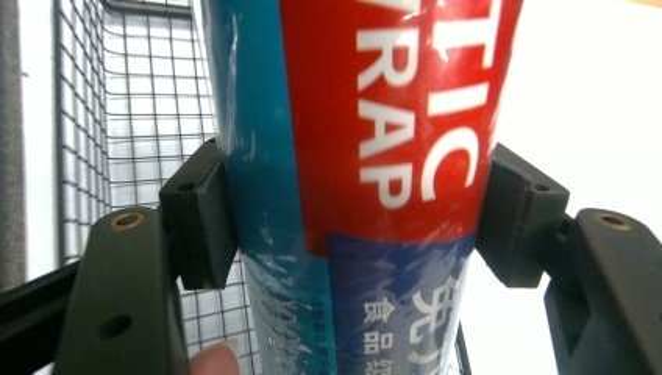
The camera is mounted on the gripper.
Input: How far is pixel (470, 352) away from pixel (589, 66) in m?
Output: 0.338 meters
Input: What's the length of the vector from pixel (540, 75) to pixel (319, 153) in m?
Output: 0.361 meters
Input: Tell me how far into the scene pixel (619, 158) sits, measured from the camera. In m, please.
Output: 0.359 meters
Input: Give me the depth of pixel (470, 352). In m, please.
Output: 0.242 meters
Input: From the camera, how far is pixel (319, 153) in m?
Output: 0.063 meters
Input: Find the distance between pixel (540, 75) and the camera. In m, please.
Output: 0.336 meters
